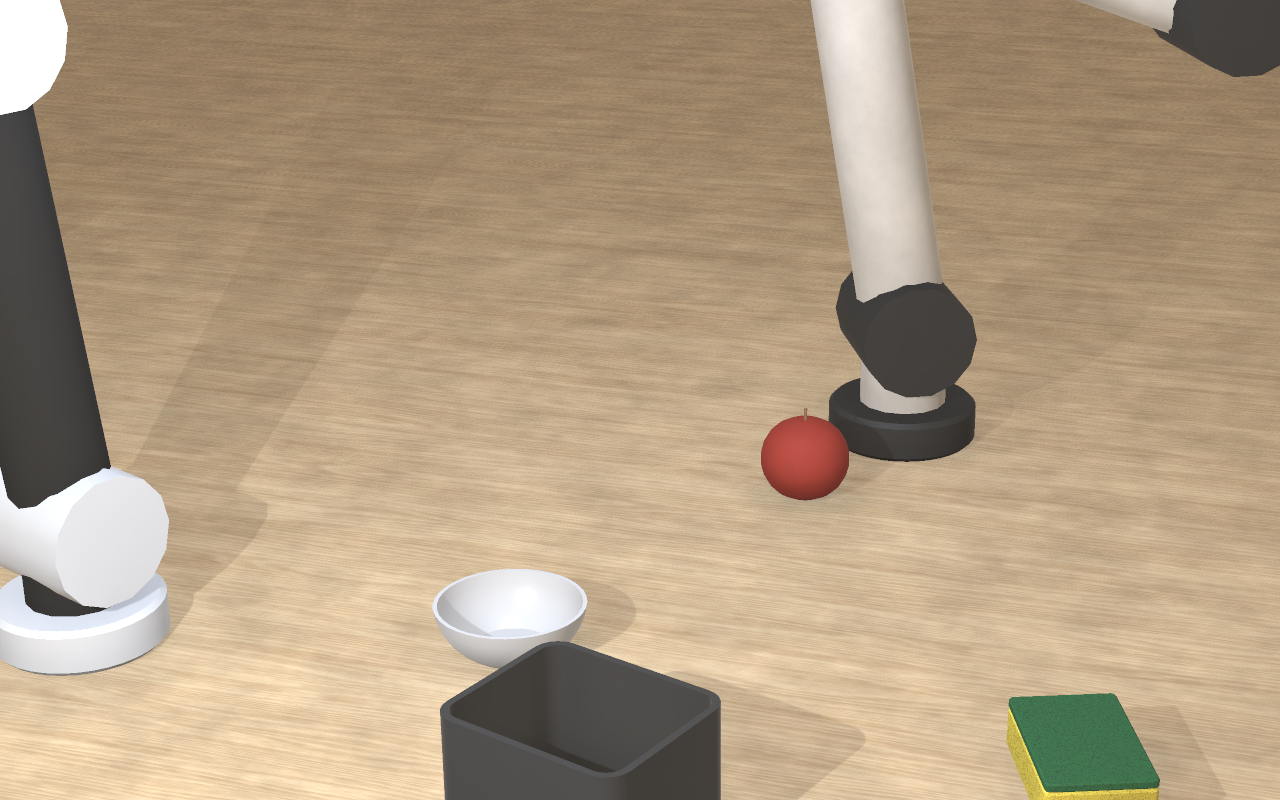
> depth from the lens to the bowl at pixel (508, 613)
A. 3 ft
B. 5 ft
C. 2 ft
B
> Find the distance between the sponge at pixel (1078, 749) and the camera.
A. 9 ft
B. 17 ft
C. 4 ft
C
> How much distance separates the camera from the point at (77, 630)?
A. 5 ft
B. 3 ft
A
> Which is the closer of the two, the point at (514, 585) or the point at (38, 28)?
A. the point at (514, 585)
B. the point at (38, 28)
B
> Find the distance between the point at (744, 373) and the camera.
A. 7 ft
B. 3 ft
A
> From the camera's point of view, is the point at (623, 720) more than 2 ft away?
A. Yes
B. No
A
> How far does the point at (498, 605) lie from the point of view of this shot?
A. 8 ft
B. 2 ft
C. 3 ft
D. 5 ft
D
